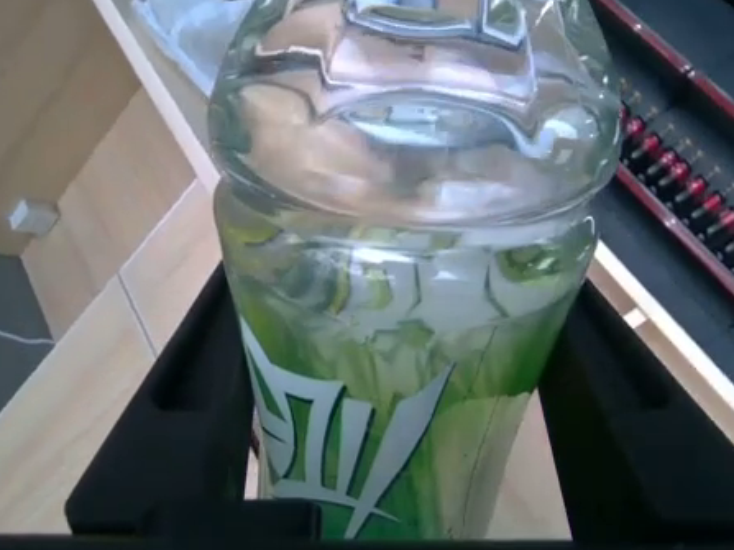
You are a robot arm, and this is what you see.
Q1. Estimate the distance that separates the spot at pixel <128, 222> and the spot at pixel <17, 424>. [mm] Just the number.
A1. 875

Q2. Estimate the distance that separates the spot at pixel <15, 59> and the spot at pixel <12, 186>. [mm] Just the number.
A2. 350

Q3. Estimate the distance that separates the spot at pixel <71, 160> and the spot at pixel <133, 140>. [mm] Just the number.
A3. 169

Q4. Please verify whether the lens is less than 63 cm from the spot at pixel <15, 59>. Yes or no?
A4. no

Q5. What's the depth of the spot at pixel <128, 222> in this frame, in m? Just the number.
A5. 1.325

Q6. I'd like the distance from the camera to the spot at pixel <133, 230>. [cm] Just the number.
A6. 130.2

